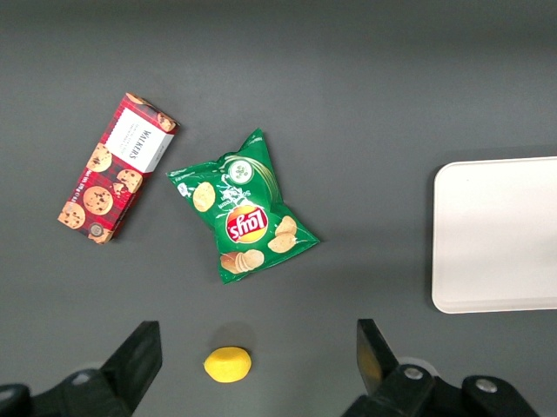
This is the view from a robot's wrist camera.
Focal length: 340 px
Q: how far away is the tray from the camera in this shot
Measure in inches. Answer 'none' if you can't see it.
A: 21.8
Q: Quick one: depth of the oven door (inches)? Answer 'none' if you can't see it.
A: none
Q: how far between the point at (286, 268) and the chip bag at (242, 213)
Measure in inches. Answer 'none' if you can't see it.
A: 5.2
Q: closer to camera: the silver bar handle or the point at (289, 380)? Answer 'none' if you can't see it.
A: none
